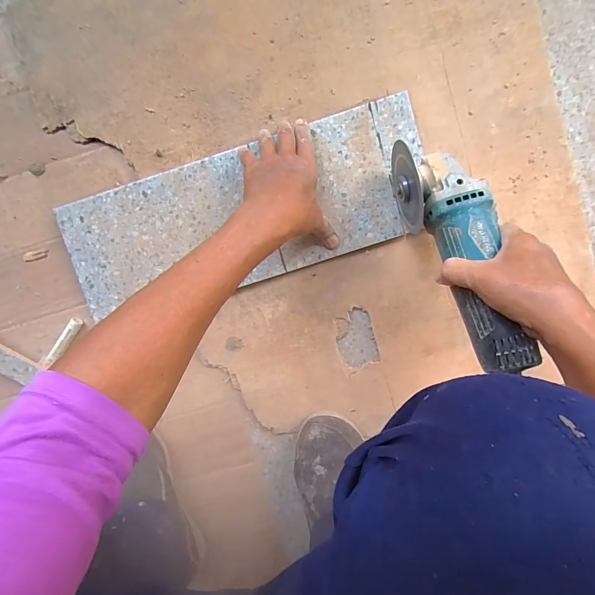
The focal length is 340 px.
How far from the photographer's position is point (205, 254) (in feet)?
0.984

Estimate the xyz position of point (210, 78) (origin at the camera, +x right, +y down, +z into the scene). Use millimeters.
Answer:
(-115, -289, 455)

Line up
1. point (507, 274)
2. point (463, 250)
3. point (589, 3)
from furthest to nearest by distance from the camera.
1. point (589, 3)
2. point (463, 250)
3. point (507, 274)

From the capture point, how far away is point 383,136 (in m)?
0.444

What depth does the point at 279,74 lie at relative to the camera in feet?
1.482

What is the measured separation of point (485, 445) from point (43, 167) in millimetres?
604

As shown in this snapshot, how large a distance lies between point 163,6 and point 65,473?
54.0 cm

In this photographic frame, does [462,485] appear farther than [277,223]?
No

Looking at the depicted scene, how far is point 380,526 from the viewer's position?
17.4 centimetres

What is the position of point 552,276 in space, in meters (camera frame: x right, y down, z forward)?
(0.218, -0.018, 0.294)

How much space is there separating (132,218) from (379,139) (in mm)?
344

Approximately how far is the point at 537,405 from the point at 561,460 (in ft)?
0.094

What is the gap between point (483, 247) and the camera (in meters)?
0.347

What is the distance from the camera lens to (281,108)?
0.456 meters

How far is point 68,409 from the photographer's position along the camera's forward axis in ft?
0.700

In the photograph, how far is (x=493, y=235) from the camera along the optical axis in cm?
35.0

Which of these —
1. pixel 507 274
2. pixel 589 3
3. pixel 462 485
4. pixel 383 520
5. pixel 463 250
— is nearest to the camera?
pixel 462 485

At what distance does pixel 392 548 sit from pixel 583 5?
64.4cm

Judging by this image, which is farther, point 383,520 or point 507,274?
point 507,274

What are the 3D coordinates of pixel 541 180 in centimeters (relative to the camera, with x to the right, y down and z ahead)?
(31.8, -15.2, 45.0)

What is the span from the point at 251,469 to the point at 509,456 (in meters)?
0.457

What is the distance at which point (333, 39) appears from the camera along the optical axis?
443 millimetres

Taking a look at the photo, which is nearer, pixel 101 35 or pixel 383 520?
pixel 383 520
